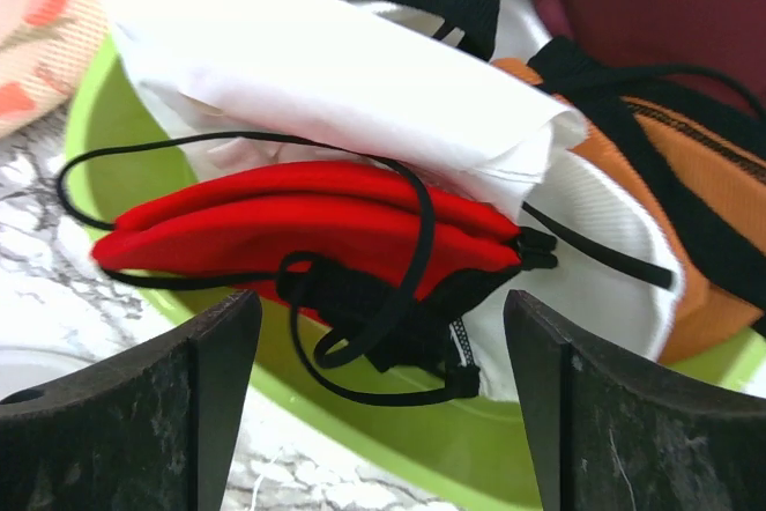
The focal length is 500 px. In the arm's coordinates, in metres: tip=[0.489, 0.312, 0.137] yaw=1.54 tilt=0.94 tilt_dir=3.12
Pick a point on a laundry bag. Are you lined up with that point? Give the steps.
Laundry bag: pixel (5, 14)
Spot straight below the gripper: (383, 294)
Error right in the picture ≈ -0.195 m
Error up in the picture ≈ 0.140 m
Picture right, in the arm's axes = (cos(yaw), sin(yaw)) = (cos(1.54), sin(1.54)) = (0.031, 1.000)
Picture up, in the arm's axes = (-sin(yaw), cos(yaw)) = (-1.000, 0.031)
Move = error right × picture right + error up × picture up = -0.195 × (0.031, 1.000) + 0.140 × (-1.000, 0.031) = (-0.146, -0.191) m
Goal = tip + move = (0.489, 0.312) + (-0.146, -0.191) = (0.343, 0.121) m
Length of the move = √((-0.146)² + (-0.191)²) = 0.240 m
Lined up (within 0.02 m)? 0.240 ≥ 0.02, so no
